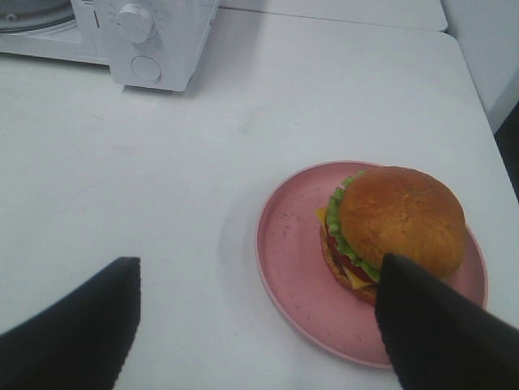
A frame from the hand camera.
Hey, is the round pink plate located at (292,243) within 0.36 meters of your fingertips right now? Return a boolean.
true
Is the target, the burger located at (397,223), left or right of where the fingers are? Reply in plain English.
Right, judging by the image.
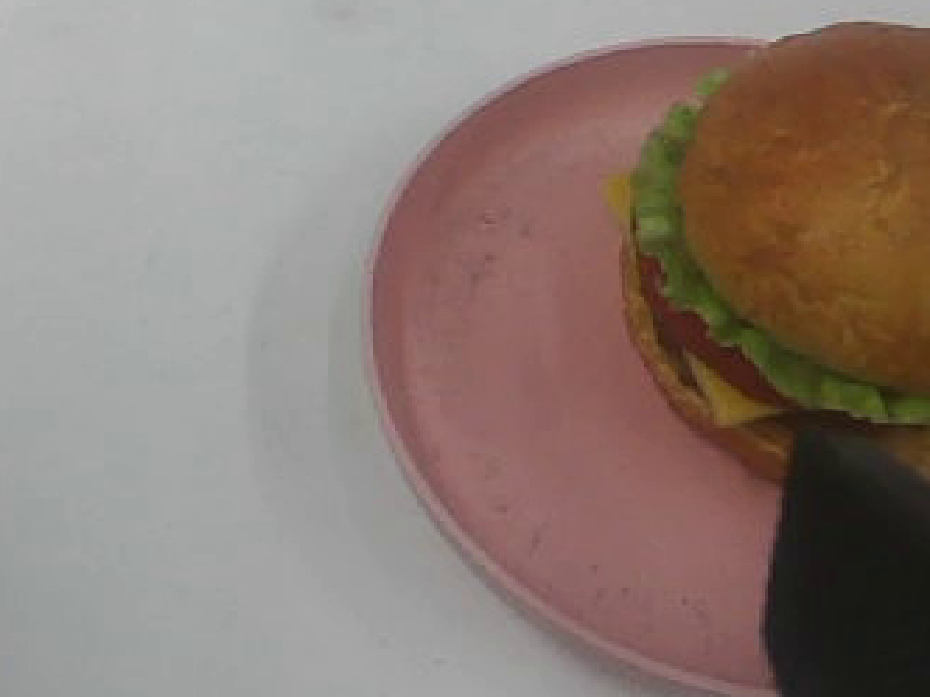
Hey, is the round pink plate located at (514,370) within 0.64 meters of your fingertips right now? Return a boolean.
true
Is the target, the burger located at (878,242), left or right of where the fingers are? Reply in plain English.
Right, judging by the image.
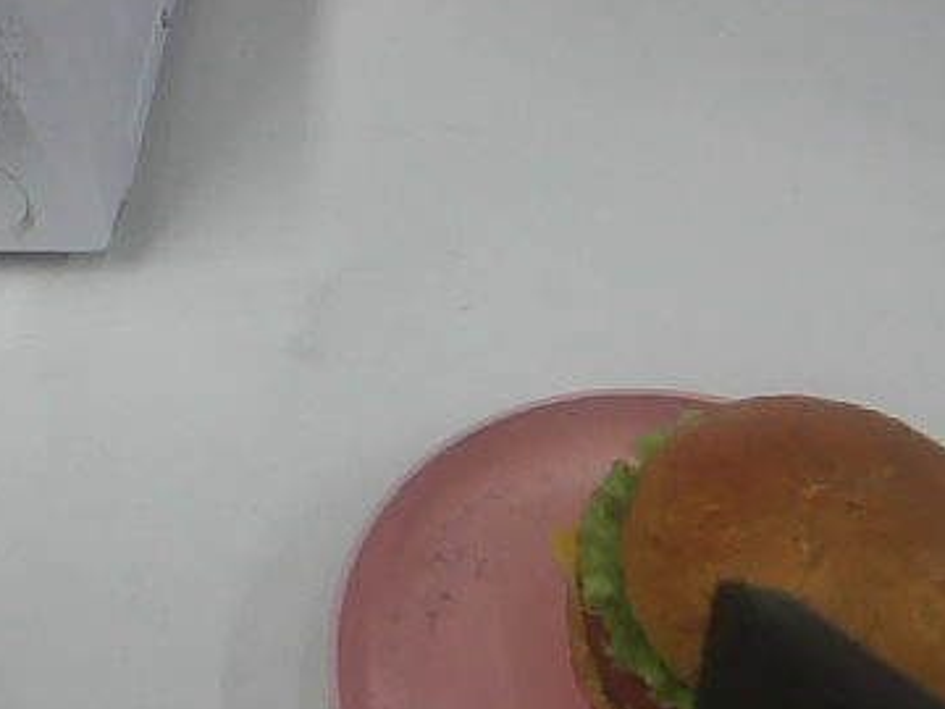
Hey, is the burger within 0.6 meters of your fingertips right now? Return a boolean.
true
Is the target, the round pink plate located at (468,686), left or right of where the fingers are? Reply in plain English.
Right, judging by the image.
